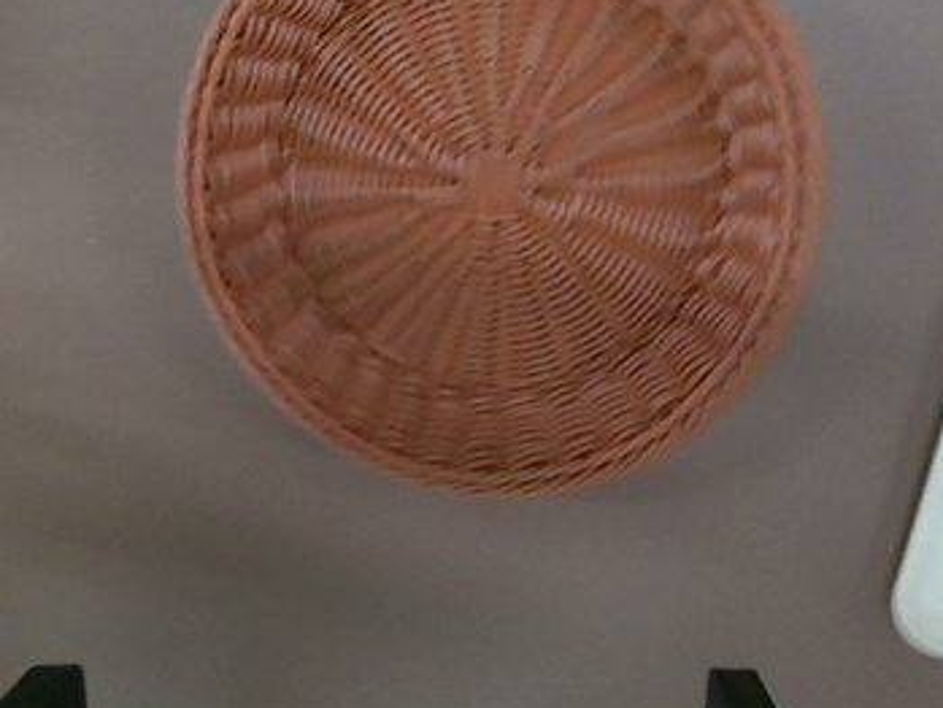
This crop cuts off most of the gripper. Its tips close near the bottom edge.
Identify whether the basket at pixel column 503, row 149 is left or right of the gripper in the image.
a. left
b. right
b
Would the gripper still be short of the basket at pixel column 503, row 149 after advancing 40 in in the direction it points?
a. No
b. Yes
a
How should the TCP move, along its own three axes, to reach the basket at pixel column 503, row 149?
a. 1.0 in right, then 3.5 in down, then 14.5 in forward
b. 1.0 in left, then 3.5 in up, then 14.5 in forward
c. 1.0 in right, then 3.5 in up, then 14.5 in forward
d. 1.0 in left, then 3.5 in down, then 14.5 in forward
c
